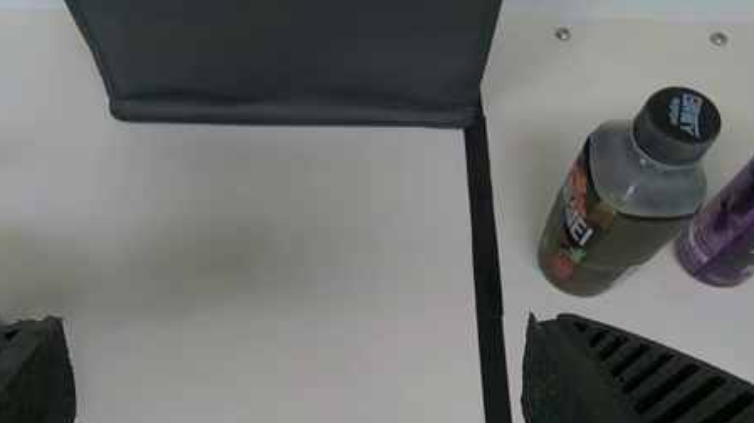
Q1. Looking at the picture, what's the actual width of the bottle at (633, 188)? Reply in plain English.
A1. Probably around 7.2 cm.

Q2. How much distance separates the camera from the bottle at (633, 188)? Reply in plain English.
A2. Its depth is about 37.1 cm.

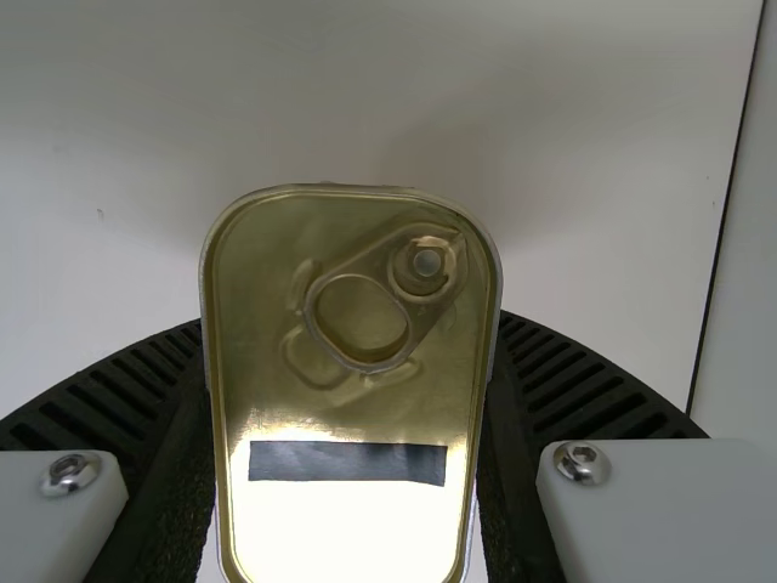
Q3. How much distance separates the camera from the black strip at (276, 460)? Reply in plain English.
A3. Its depth is about 9.2 cm.

